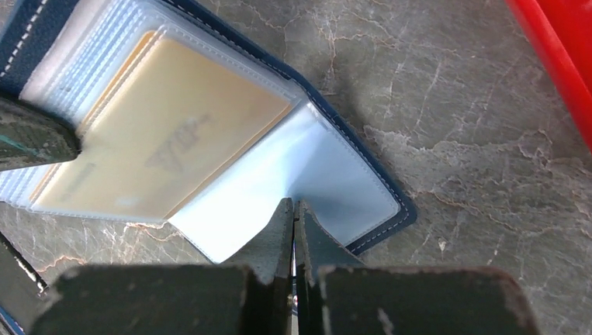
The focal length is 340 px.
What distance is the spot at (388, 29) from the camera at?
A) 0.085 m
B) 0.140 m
B
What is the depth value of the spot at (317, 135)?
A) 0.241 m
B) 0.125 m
B
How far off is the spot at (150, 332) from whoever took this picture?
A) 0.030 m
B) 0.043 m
A
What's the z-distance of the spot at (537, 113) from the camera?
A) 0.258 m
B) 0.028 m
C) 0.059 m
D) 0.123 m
D
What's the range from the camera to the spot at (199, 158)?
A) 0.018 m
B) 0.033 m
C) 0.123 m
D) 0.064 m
C
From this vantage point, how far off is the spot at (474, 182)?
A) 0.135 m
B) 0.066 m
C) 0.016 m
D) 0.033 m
A
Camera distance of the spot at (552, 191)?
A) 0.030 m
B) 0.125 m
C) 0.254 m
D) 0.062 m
B
